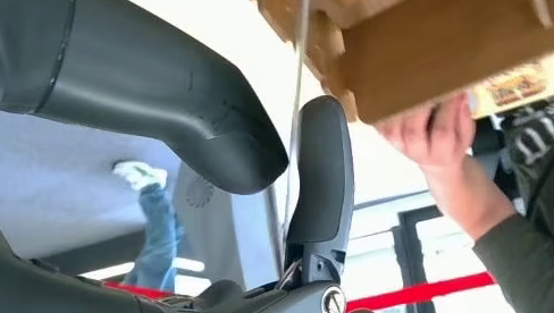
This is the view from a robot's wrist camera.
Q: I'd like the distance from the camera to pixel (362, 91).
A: 244 mm from the camera.
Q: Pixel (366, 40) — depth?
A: Maybe 251 mm.
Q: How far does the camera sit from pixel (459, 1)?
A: Estimated at 222 mm.
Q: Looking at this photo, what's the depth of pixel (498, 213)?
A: 700 mm, roughly.
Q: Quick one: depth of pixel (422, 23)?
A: Somewhere near 232 mm.
